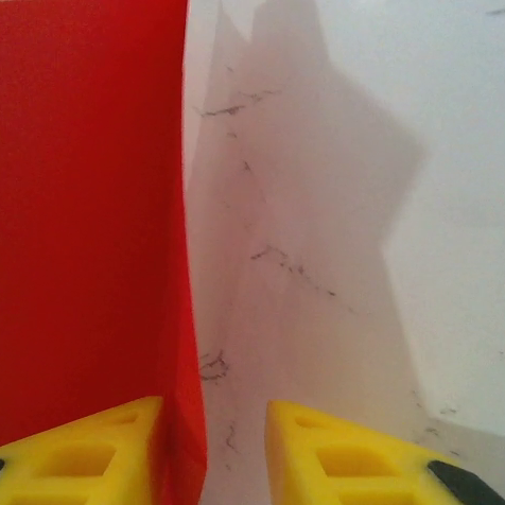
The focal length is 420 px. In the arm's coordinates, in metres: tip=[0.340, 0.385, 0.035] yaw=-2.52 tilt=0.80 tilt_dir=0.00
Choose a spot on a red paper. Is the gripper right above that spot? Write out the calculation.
Red paper: at (32, 283)
Where the gripper would land: (217, 419)
Offset right in the picture: about -0.024 m
Offset up in the picture: about 0.030 m
Picture right, in the arm's axes = (cos(yaw), sin(yaw)) = (cos(-2.52), sin(-2.52)) = (-0.813, -0.582)
Picture up, in the arm's axes = (-sin(yaw), cos(yaw)) = (0.582, -0.813)
Move = offset right * picture right + offset up * picture up = -0.024 * (-0.813, -0.582) + 0.030 * (0.582, -0.813) = (0.037, -0.010) m
Target = tip + move = (0.340, 0.385) + (0.037, -0.010) = (0.377, 0.375) m
Length of the move = sqrt(0.037^2 + (-0.010)^2) = 0.038 m
Lined up (within 0.02 m)? 0.038 >= 0.02, so no
